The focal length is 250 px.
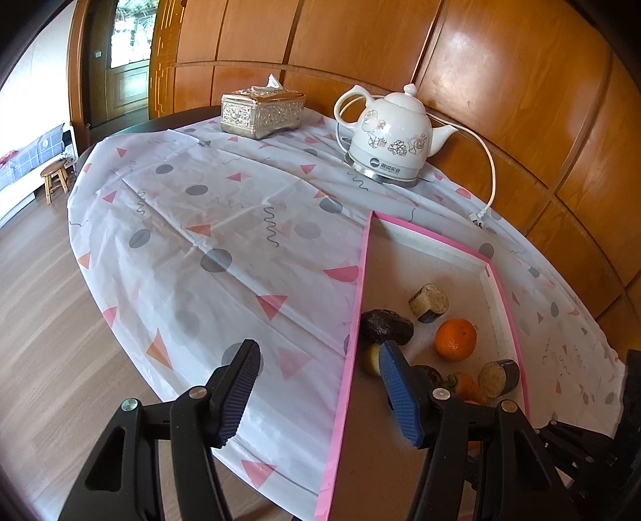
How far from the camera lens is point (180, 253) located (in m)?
0.211

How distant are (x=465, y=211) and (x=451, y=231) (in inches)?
5.78

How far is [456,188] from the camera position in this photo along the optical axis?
449mm

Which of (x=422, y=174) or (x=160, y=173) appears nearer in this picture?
(x=160, y=173)

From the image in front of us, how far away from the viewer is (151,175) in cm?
29.4

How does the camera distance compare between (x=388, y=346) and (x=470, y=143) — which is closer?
(x=388, y=346)

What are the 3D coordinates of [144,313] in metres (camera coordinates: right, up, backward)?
(-0.154, -0.031, -0.176)

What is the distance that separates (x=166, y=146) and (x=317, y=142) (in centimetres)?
32.0

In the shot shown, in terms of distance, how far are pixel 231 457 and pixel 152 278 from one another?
165 millimetres

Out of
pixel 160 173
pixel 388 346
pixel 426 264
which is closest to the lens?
pixel 388 346

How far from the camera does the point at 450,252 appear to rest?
288mm

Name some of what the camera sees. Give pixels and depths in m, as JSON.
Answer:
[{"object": "white kettle", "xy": [391, 138], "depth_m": 0.354}, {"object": "patterned tablecloth", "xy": [224, 225], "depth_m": 0.252}, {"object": "silver tissue box", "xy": [263, 112], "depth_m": 0.404}]

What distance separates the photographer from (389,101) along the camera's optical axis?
1.113 feet

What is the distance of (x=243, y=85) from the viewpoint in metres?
0.616

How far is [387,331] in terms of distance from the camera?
16.5cm

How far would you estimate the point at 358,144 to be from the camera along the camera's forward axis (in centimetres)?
39.9

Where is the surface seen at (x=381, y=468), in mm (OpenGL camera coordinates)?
(44, -131, -128)

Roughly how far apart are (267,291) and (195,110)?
717mm
